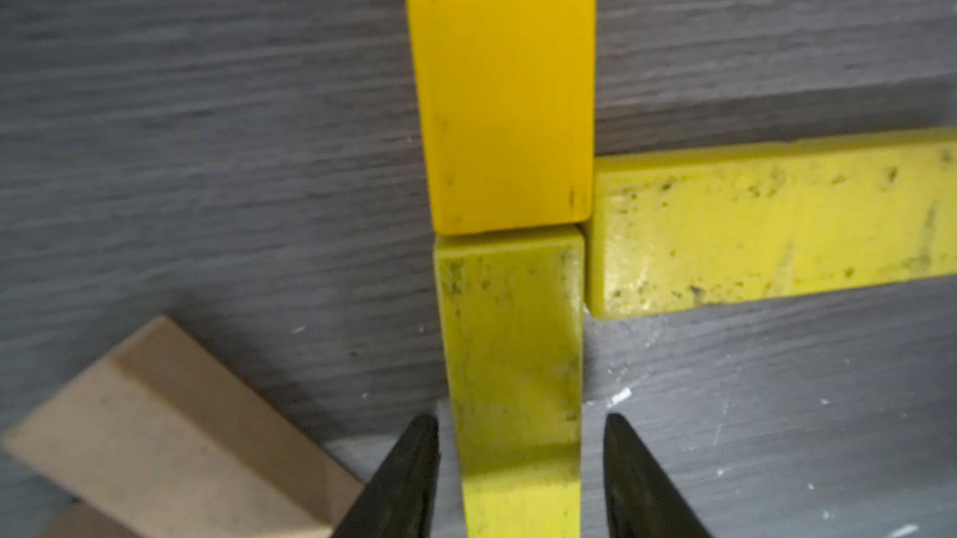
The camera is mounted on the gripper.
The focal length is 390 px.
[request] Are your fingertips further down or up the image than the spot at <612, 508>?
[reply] up
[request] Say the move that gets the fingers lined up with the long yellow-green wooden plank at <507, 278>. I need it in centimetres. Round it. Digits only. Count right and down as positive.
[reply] (0, -5)
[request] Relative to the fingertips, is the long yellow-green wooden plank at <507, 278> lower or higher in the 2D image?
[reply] higher
